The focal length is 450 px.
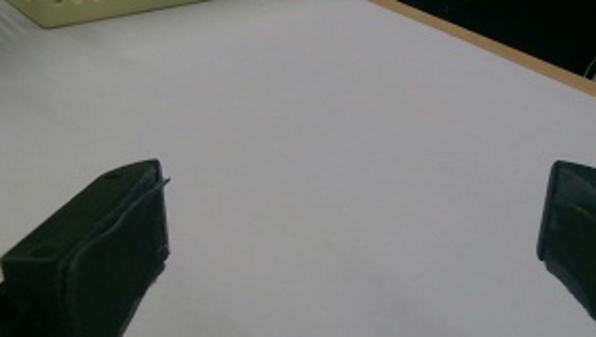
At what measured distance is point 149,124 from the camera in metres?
0.261

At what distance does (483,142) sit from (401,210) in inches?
4.01

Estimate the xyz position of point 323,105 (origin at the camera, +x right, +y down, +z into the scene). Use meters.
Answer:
(0.018, -0.043, 0.304)

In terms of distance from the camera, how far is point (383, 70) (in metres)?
0.359

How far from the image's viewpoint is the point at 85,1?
347 millimetres

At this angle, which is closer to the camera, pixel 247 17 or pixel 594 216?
pixel 594 216

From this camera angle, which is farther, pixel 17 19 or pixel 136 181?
pixel 17 19

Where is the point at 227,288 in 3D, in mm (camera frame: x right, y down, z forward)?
(-27, 47, 177)

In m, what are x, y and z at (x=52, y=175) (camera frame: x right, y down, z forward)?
(-0.117, 0.003, 0.217)

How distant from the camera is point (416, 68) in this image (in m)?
0.373

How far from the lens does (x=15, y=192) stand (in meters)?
0.205

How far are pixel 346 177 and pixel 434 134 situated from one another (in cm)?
8.5

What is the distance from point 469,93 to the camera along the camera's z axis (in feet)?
1.142

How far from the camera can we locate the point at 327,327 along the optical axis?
0.556 feet

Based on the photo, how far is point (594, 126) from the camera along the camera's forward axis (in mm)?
333

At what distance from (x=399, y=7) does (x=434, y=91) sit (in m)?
0.262

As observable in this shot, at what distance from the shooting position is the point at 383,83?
13.45 inches

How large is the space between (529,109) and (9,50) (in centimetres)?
38.0

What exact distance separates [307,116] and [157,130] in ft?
0.305

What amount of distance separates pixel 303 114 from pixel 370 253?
0.120 meters

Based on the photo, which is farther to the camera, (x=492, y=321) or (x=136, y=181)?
(x=492, y=321)

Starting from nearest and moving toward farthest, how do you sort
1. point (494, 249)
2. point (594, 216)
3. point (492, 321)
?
1. point (594, 216)
2. point (492, 321)
3. point (494, 249)

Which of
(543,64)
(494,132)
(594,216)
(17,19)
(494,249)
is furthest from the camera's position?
(543,64)
